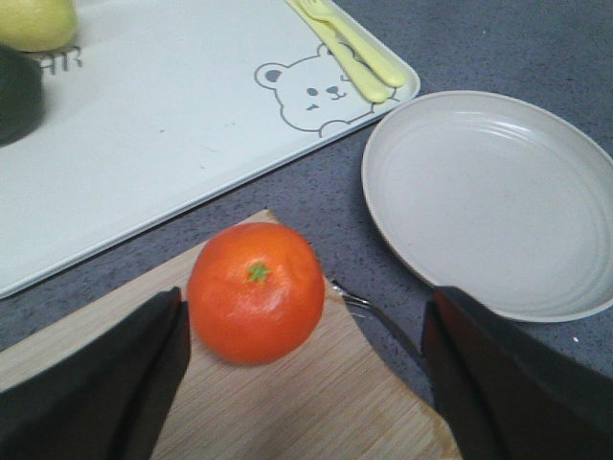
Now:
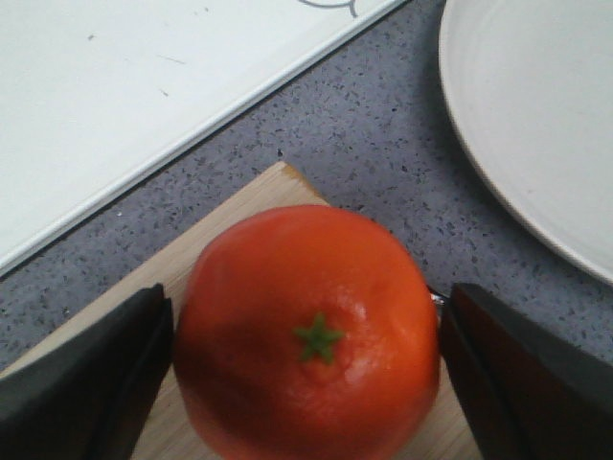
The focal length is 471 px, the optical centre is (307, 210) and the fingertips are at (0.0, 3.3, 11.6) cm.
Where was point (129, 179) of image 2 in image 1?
[176, 210]
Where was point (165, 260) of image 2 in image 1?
[186, 257]
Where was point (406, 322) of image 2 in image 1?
[302, 272]
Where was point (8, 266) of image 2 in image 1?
[93, 252]
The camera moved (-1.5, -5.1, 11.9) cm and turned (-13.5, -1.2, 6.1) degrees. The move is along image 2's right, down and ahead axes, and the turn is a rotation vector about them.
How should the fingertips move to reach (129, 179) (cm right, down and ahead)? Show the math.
Match in image 1: (176, 210)
Lens distortion: small
With the camera's turn undone = (176, 210) rotated by (13.5, 1.2, -6.1) degrees = (178, 111)
Disparity in y = 111 - 179 = -68 px
Pixels from centre = 111 - 210 = -99 px
Depth = (focal length · move down - pixels from centre · move ahead) / disparity = (471 · (-5.1) - (-99) · 11.9) / (-68) = (-2402.1 - (-1178.1)) / (-68) = -1224 / (-68) = 18.0 cm
Right of the camera = (x - centre x) · depth / focal length = (129 - 307) · 18.0 / 471 = -6.8 cm
Down from the camera = (y - centre y) · depth / focal length = (179 - 210) · 18.0 / 471 = -1.2 cm
From the fingertips = (right, down, depth) - fingertips = (-6.8, -1.2, 18.0) - (0.0, 3.3, 11.6) = (-6.8, -4.5, 6.4) cm
Between the fingers? no
